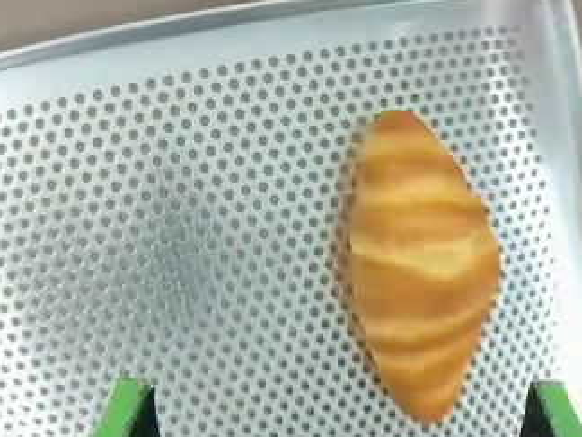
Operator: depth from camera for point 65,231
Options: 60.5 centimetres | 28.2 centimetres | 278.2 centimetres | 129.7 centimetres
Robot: 28.2 centimetres
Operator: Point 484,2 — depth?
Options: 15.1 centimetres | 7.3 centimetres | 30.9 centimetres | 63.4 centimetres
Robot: 30.9 centimetres
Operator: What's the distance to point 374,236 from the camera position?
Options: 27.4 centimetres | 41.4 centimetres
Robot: 27.4 centimetres
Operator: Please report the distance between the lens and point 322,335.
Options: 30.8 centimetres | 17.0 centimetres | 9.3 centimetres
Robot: 30.8 centimetres
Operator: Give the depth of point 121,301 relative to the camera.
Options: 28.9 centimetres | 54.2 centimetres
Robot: 28.9 centimetres
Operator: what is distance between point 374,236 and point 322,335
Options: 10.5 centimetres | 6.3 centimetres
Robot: 6.3 centimetres
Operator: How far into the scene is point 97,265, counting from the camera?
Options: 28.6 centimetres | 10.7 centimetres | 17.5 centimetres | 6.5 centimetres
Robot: 28.6 centimetres
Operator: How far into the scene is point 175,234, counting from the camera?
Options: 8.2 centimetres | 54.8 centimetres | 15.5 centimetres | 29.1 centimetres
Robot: 29.1 centimetres
